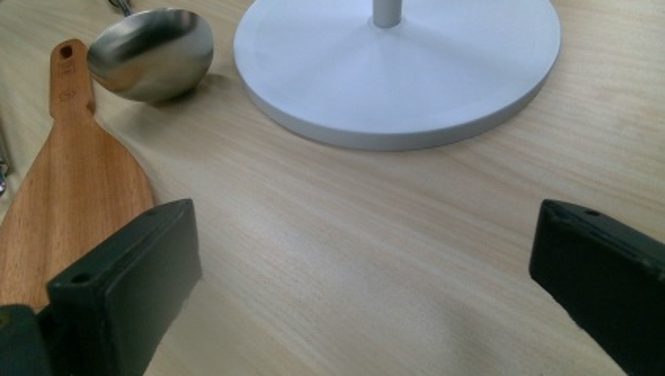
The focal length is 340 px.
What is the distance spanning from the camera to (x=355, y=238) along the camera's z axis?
151 mm

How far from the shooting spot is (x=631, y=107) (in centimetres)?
17.5

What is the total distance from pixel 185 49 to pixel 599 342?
20.5 cm

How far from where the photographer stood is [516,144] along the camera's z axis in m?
0.17

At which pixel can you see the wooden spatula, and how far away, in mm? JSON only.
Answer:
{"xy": [71, 195], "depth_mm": 175}

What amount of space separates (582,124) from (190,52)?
0.21 metres

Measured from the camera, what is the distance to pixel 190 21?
0.586ft

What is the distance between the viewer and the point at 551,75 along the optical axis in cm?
19.2

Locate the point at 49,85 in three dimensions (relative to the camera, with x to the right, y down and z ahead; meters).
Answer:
(-0.203, -0.074, 0.243)

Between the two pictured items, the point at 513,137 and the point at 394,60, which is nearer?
the point at 513,137

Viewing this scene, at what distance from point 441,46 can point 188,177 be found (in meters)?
0.16

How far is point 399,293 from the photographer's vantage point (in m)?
0.14

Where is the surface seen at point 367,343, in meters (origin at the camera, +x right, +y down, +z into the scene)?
(0.014, 0.058, 0.127)

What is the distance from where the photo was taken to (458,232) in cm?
14.7

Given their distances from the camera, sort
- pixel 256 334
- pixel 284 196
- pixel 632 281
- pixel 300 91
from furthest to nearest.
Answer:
pixel 300 91, pixel 284 196, pixel 256 334, pixel 632 281

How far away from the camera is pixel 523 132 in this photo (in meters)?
0.17

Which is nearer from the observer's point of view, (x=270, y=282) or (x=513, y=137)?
(x=270, y=282)

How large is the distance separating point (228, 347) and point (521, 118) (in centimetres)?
17.7
